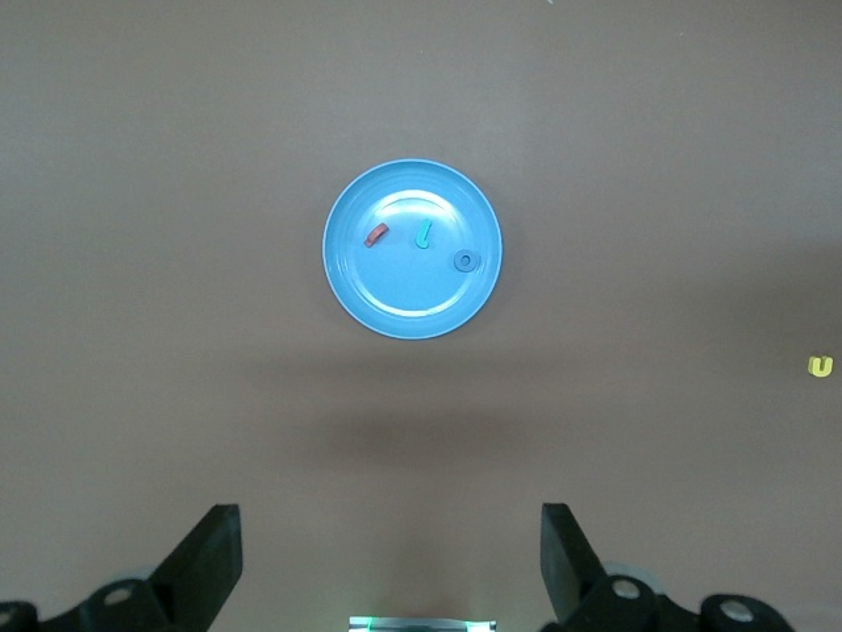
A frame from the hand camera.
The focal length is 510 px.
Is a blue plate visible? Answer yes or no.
Yes.
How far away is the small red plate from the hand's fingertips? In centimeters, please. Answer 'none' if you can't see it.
none
